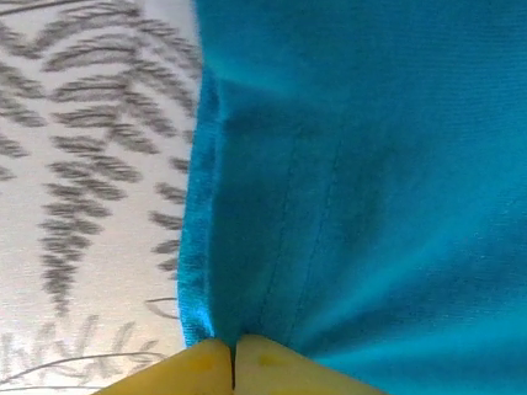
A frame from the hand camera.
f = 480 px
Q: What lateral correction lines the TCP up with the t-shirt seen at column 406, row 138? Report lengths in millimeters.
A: 30 to the right
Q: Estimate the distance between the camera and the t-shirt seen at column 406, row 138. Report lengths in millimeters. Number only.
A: 84
